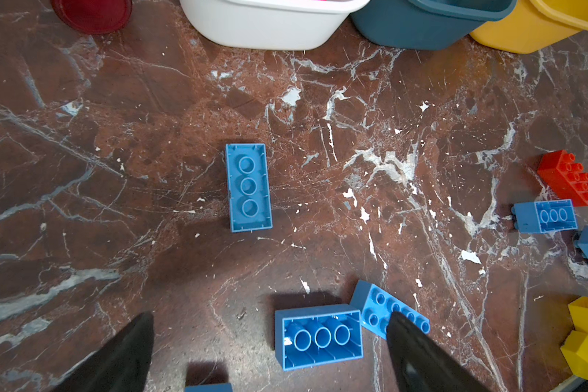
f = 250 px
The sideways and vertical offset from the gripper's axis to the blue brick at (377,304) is 8.8 centimetres to the right and 8.0 centimetres down.
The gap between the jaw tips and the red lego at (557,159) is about 41.4 centimetres.
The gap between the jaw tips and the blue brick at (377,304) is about 14.0 centimetres.
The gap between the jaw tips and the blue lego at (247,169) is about 12.3 centimetres.
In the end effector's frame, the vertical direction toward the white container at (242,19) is up.
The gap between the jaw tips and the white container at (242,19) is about 18.3 centimetres.
